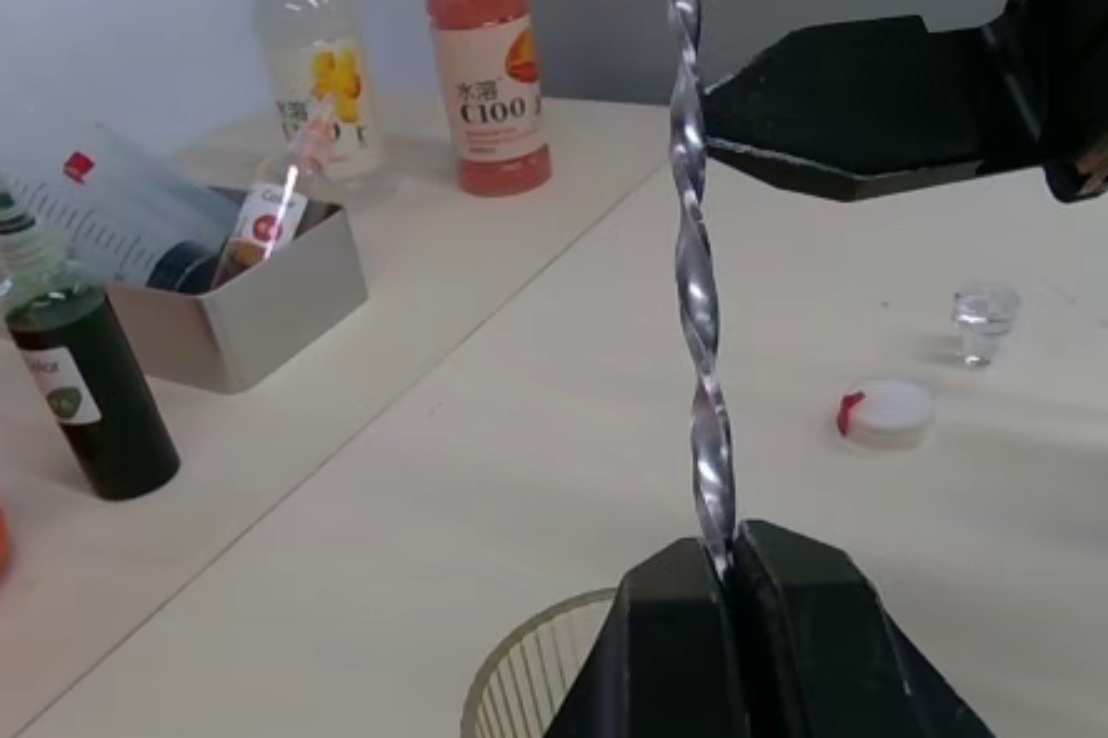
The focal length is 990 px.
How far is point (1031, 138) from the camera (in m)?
0.184
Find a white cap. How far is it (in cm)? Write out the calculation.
Pixel: (881, 411)
Opposite edges: (839, 414), (931, 414)
Span in pixels = 931 − 839 = 92 px
Real span ≈ 3.8 cm
Distance from the camera = focal length × real span / span in pixels = 990 × 3.8 / 92 = 40.9 cm
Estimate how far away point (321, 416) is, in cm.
45.0
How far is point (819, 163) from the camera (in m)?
0.169
